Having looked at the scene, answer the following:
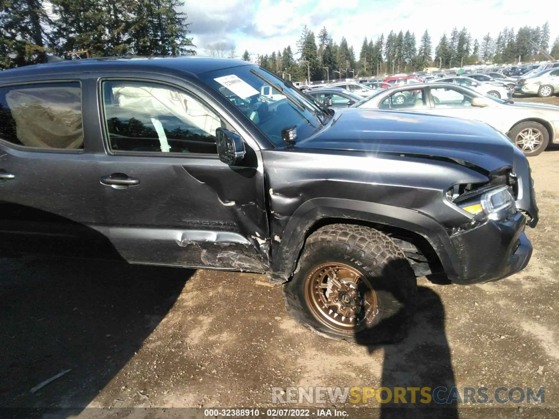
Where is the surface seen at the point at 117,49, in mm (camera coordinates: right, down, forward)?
(-14828, -14641, 36406)

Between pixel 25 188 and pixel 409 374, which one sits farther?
pixel 25 188

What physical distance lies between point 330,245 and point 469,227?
819 mm

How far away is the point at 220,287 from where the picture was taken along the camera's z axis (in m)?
3.68

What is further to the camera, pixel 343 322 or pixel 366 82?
pixel 366 82

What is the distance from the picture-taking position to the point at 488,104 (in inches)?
292

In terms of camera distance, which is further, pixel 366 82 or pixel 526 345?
pixel 366 82

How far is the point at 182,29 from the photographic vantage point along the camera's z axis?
5028cm

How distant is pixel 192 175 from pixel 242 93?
2.42 ft

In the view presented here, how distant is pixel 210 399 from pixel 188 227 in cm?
115

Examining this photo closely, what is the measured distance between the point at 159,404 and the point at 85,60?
269cm

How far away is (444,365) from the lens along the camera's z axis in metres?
2.54

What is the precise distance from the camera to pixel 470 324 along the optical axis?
289 cm

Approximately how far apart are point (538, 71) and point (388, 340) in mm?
26231

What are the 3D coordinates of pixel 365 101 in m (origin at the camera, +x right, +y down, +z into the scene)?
(1.73, -2.17, 8.01)

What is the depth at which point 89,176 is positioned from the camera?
9.52ft

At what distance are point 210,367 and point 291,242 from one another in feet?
3.32

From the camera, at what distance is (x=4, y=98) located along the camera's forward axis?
3.15 metres

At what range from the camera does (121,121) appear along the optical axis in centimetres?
289

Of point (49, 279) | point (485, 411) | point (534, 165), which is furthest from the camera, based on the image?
point (534, 165)

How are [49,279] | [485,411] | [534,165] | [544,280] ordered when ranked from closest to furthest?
[485,411], [544,280], [49,279], [534,165]

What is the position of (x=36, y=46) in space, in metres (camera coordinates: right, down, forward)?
(-18.93, -12.69, 30.94)

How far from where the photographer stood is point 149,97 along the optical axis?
2.83 meters
